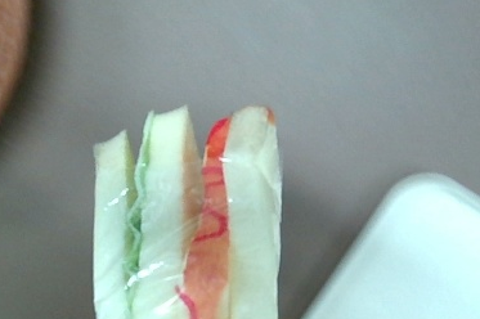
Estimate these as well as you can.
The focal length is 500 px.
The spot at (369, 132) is 0 inches above the table.
